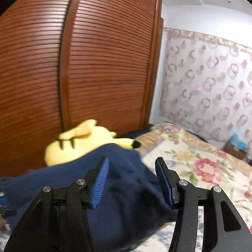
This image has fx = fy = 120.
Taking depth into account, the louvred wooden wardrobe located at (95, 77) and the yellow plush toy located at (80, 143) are 37.2 centimetres apart.
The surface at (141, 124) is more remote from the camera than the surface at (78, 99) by 54.3 centimetres.
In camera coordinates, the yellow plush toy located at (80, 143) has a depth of 54.5 centimetres.
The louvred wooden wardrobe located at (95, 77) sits 62.8 centimetres from the camera.
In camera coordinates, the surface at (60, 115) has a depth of 60.3 centimetres.
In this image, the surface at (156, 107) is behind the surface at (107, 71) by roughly 139.6 centimetres.
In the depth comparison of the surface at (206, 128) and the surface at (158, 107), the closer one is the surface at (206, 128).
